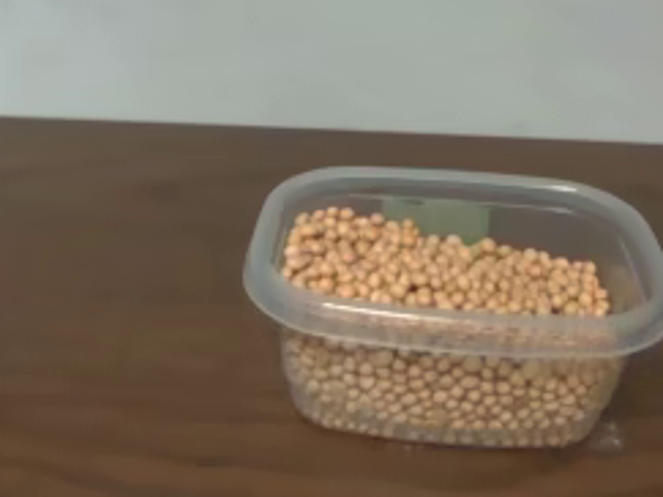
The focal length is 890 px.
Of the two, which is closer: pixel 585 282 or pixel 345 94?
pixel 585 282

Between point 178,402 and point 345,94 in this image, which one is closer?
point 178,402

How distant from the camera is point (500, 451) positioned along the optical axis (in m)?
0.36

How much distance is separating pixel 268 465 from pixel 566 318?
5.01 inches

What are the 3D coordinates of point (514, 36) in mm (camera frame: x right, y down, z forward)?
(122, -142, 596)

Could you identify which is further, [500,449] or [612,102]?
[612,102]

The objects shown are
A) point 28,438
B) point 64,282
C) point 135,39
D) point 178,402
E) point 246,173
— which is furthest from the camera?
point 135,39

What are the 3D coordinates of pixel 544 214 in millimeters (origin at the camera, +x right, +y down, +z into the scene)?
(94, -15, 392)

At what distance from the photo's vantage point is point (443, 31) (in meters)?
0.60

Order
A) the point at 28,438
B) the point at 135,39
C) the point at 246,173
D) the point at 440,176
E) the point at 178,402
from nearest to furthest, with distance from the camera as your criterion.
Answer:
the point at 28,438, the point at 178,402, the point at 440,176, the point at 246,173, the point at 135,39

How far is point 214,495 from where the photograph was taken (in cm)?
33.0

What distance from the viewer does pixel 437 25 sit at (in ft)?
1.95

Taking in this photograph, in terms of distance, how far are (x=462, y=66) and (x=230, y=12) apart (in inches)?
6.35

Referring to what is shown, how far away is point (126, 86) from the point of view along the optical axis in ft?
2.04

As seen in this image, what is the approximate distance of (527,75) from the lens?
609 millimetres

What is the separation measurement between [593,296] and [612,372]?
0.148 feet

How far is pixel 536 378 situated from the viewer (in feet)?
1.06

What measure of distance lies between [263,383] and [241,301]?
0.06m

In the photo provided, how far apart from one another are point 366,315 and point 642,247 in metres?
0.12

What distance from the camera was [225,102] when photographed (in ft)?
2.05

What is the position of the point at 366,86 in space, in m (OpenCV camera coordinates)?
(0.024, -0.112, 0.617)

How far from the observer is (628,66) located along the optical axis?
23.76 inches

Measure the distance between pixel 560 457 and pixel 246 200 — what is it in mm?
255
